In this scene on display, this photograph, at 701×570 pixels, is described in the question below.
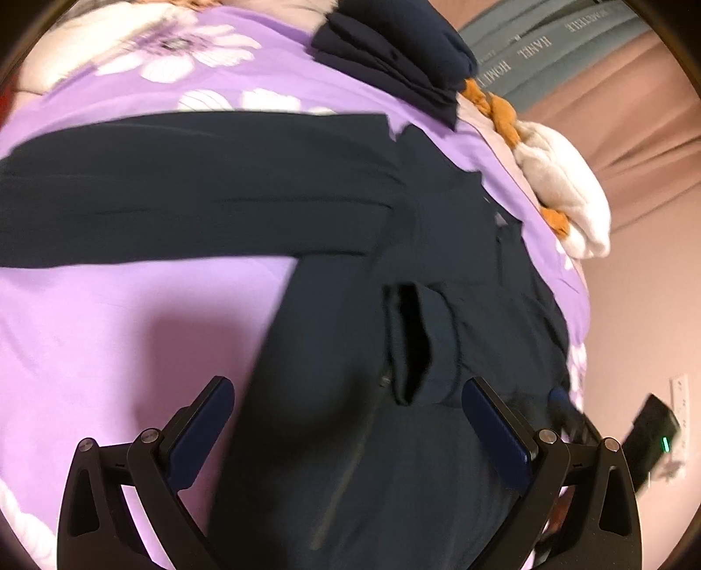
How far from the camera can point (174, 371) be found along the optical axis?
13.0 centimetres

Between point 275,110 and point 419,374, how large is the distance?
0.296m

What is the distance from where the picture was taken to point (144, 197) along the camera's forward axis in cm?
13.0

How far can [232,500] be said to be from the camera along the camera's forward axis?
0.117 metres

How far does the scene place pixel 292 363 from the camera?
0.165 m

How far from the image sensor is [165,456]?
0.055 m

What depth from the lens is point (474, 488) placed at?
0.666 ft

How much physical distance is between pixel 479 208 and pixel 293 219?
34.1 cm

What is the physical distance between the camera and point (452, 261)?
0.289 m

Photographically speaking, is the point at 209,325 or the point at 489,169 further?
the point at 489,169

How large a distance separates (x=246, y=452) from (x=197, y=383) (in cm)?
5.0

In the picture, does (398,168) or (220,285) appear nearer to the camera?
(220,285)

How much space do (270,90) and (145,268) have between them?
0.818ft

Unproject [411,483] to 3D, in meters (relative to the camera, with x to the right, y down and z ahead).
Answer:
(0.050, 0.148, 0.179)

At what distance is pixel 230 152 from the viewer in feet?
0.560

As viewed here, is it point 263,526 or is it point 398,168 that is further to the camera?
point 398,168

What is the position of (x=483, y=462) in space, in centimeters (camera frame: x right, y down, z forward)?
(14.1, 17.0, 22.3)

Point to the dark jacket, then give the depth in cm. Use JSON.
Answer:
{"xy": [351, 439], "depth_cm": 17.0}

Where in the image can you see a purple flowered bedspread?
[110, 316]
